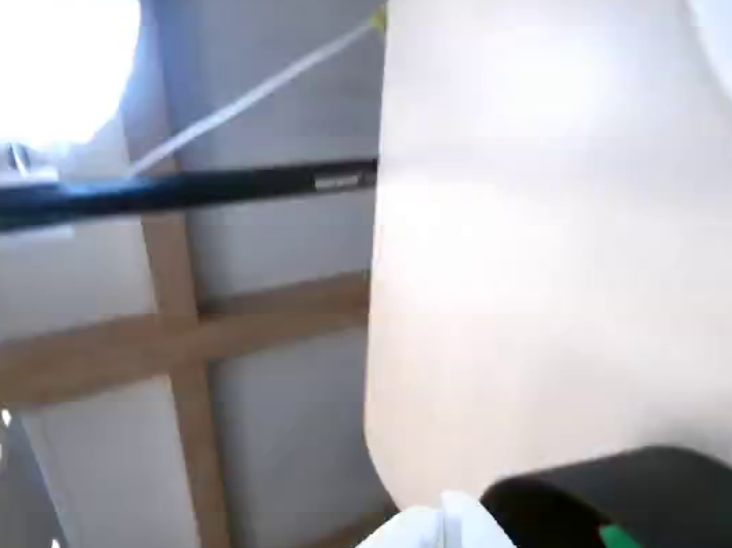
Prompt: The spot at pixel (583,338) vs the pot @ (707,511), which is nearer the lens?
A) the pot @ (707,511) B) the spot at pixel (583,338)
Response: A) the pot @ (707,511)

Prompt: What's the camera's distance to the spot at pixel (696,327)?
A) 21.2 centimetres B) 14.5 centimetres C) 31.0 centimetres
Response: A) 21.2 centimetres

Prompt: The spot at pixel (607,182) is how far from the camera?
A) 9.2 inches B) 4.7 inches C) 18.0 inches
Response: A) 9.2 inches

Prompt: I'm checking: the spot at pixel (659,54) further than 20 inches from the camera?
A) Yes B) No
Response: B) No

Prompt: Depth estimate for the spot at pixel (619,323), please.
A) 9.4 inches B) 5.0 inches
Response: A) 9.4 inches

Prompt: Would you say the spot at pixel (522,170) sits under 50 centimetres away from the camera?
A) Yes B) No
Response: A) Yes

